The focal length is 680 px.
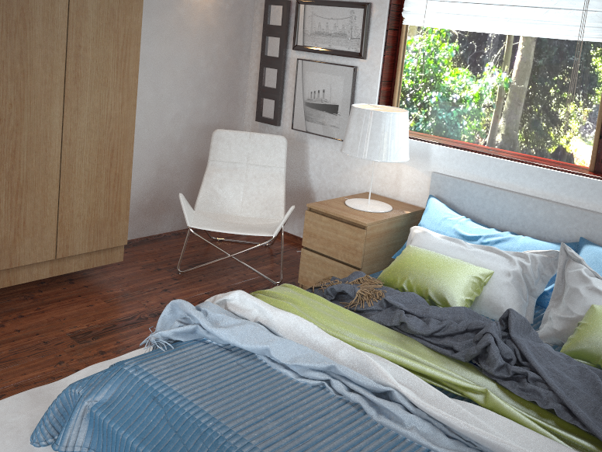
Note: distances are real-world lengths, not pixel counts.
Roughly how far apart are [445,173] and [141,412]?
241 centimetres

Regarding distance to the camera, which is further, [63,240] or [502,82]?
[502,82]

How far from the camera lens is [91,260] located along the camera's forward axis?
371 cm

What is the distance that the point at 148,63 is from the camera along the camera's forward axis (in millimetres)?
4281

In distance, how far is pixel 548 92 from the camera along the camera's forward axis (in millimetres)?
3704

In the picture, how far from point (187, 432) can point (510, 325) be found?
1250mm

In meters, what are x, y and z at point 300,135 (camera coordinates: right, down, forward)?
(0.00, -0.64, 4.74)

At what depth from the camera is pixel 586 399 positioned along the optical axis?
7.61 feet

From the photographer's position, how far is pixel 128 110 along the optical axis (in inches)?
141

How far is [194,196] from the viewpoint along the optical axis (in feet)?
16.1

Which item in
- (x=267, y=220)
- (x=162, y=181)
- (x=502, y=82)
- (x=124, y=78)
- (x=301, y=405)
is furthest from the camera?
(x=162, y=181)

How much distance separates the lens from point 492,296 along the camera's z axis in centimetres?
323

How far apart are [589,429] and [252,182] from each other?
2687 millimetres

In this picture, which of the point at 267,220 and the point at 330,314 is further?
the point at 267,220

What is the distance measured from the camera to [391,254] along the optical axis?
398 cm

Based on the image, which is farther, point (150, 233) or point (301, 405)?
point (150, 233)

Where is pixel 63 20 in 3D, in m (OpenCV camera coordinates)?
(-1.15, -0.99, 3.13)

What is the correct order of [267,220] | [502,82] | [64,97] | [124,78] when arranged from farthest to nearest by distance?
[267,220], [502,82], [124,78], [64,97]

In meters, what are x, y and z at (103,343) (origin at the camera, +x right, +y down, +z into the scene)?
(-0.91, 0.54, 3.21)

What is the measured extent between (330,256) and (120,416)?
1.85 m

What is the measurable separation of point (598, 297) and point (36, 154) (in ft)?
8.63

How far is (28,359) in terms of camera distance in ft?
9.83

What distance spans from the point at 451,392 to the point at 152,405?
1.05 m
